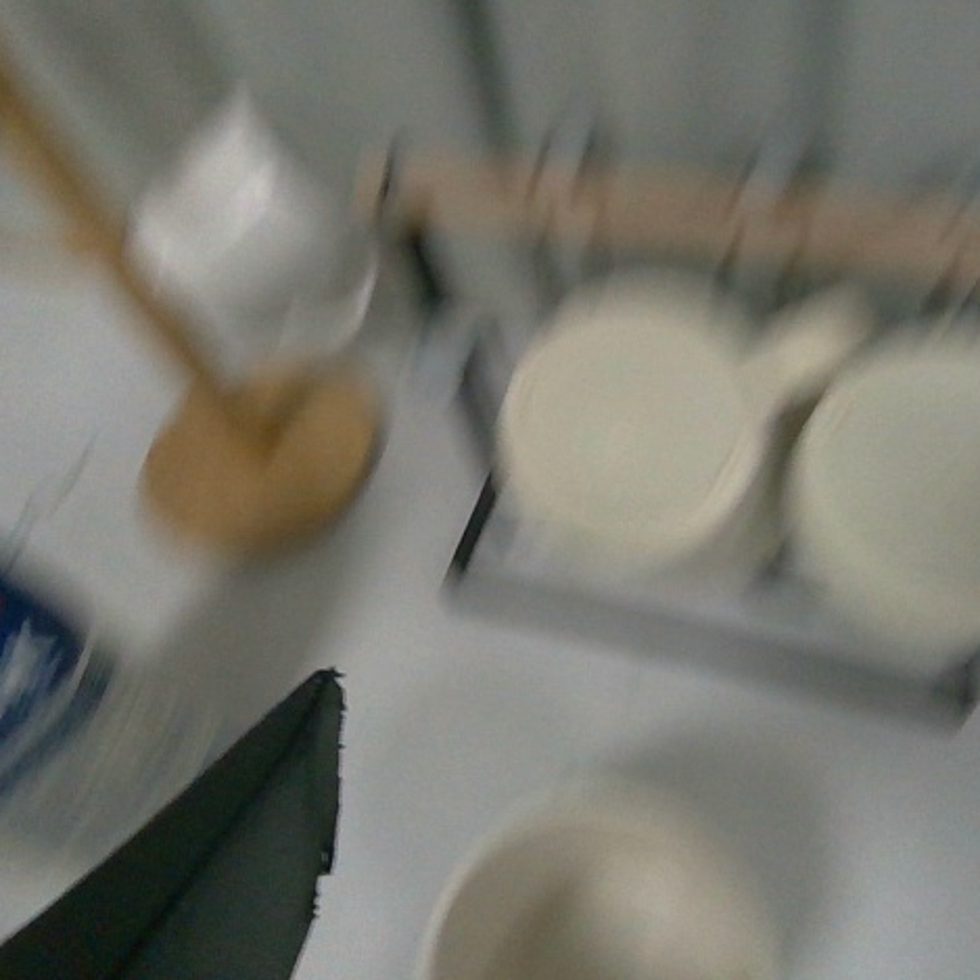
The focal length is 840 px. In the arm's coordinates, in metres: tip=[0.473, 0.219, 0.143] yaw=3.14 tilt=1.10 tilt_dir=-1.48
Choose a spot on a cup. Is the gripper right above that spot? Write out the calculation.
Cup: pixel (602, 884)
Spot straight below the gripper: (699, 898)
Error right in the image ≈ -0.029 m
Error up in the image ≈ 0.001 m
Image right, in the arm's axes = (cos(yaw), sin(yaw)) = (cos(3.14), sin(3.14)) = (-1.000, 0.002)
Image up, in the arm's axes = (-sin(yaw), cos(yaw)) = (-0.002, -1.000)
Move = error right × image right + error up × image up = -0.029 × (-1.000, 0.002) + 0.001 × (-0.002, -1.000) = (0.029, -0.001) m
New position = tip + move = (0.473, 0.219) + (0.029, -0.001) = (0.502, 0.218) m
Length of the move = √(0.029² + (-0.001)²) = 0.029 m
Lined up (within 0.02 m)? 0.029 ≥ 0.02, so no
